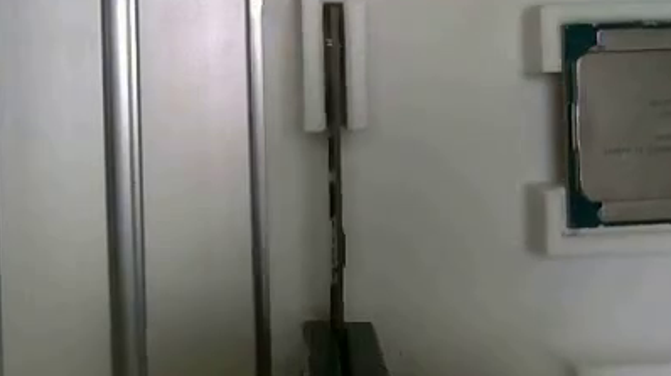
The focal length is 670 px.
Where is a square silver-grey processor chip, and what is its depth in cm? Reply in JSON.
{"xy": [656, 118], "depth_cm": 16.7}
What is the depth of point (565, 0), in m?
0.178
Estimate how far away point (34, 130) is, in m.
0.181
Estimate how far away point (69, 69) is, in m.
0.182
